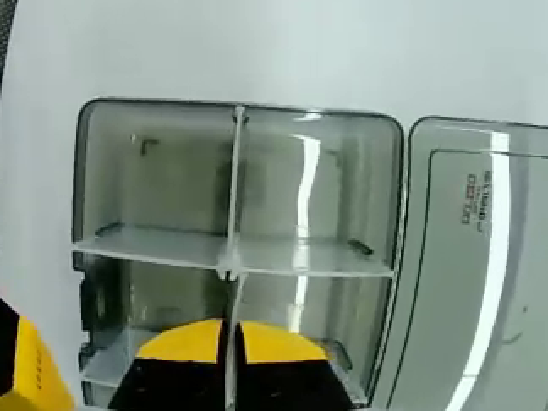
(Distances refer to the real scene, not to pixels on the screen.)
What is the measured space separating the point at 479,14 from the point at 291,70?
12.6 centimetres

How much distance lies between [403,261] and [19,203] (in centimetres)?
18.9

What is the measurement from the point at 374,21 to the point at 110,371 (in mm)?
201

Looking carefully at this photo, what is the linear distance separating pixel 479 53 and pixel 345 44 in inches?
3.33

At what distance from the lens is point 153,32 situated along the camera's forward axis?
0.153 m

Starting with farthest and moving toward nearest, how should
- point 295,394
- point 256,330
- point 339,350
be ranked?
point 339,350, point 256,330, point 295,394

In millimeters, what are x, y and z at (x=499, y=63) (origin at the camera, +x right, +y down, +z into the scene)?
(138, -77, 168)

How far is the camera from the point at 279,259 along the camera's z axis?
0.130 metres

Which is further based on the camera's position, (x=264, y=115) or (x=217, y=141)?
(x=217, y=141)

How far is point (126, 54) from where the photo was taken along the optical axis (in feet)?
0.501

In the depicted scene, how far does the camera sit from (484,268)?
0.130 m

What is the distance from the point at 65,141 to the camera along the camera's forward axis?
155 millimetres

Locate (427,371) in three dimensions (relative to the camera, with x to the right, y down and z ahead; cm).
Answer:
(7.1, 7.5, 13.8)

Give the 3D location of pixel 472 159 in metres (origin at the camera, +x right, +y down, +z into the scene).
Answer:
(0.081, -0.016, 0.127)

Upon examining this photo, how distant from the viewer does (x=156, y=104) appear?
0.367ft

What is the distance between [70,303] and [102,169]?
0.085m

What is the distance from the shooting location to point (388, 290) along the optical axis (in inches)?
4.93

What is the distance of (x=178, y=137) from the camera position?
15.8cm

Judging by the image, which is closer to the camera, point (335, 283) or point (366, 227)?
point (366, 227)

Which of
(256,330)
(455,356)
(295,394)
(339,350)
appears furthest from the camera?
(339,350)

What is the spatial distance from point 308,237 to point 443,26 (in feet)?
0.448

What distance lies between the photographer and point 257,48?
157 mm

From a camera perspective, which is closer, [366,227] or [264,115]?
[264,115]
